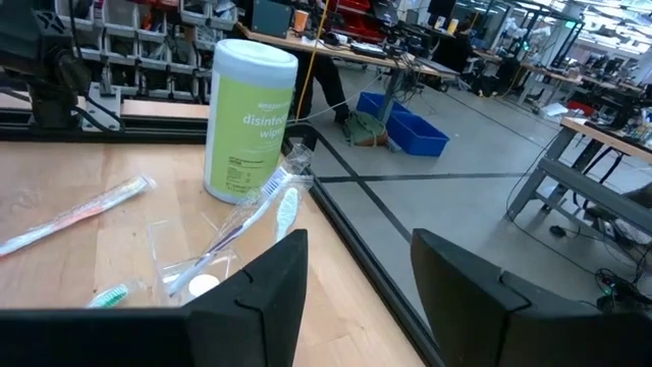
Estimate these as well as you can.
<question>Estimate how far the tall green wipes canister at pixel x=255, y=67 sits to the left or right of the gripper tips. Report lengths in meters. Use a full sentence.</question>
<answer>The left-right offset of the tall green wipes canister at pixel x=255, y=67 with respect to the end effector is 0.097 m left.</answer>
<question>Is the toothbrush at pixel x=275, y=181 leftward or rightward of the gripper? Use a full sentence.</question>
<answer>Measured against the claw, the toothbrush at pixel x=275, y=181 lies left.</answer>
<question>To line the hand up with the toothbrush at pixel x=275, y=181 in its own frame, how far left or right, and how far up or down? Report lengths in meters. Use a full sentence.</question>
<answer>To line the gripper up with the toothbrush at pixel x=275, y=181 in its own frame, it should move 0.058 m left and 0.046 m down.</answer>
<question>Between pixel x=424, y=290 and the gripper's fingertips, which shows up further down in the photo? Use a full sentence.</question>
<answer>Pixel x=424, y=290 is further down in the photo.</answer>
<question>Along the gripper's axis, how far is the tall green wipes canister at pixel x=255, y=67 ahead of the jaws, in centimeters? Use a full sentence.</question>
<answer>The remaining forward travel before the fingers are even with the tall green wipes canister at pixel x=255, y=67 is 31.6 cm.</answer>
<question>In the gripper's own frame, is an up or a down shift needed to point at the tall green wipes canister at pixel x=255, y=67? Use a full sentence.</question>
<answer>In the gripper's frame, pointing straight at the tall green wipes canister at pixel x=255, y=67 requires the gripper to move up.</answer>
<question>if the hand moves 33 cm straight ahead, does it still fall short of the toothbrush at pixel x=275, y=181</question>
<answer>no</answer>
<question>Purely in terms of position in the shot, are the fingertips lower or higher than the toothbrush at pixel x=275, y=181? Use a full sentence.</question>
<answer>In the shot, the fingertips appear lower than the toothbrush at pixel x=275, y=181.</answer>
